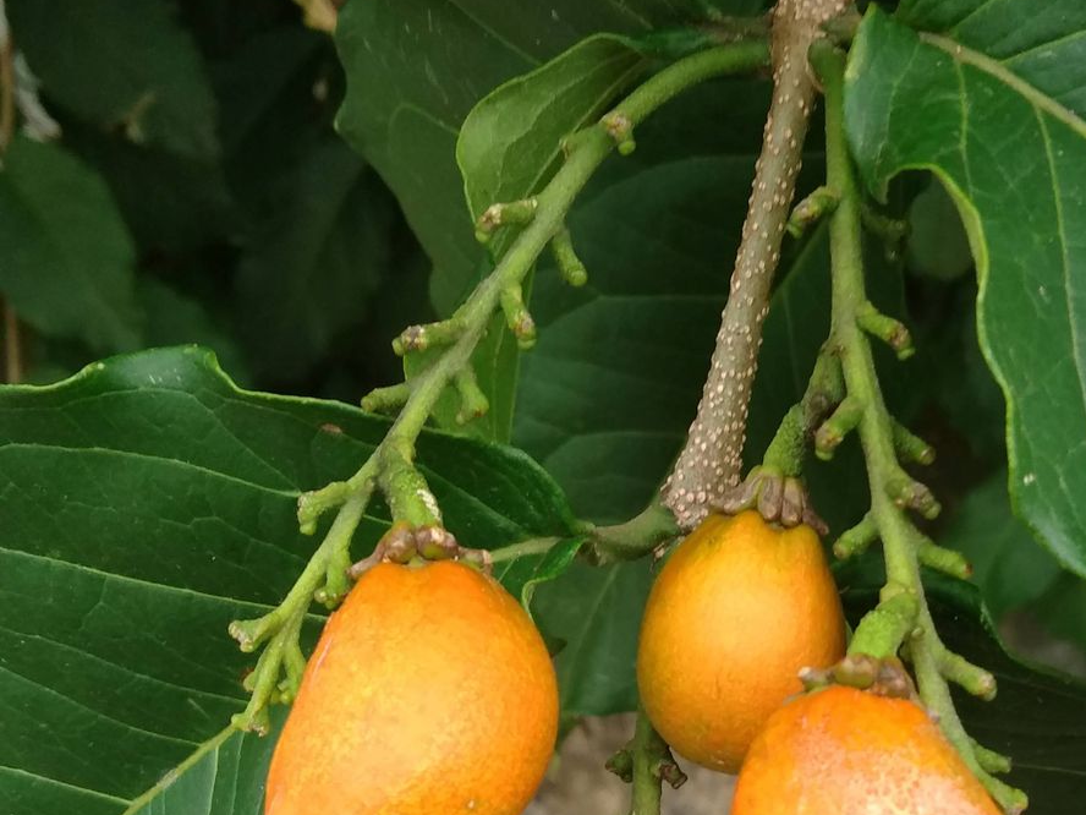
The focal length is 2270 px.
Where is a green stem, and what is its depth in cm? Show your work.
Location: (887, 464)
Edges: (813, 53), (1004, 809)
Size in pixels = √((1004 − 813)² + (809 − 53)²) = 780 px
True size ≈ 6.3 cm
Distance = focal length × true size / size in pixels = 2270 × 6.3 / 780 = 18.3 cm
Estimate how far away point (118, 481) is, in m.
0.221
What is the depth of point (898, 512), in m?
0.185
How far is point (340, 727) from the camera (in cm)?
17.2
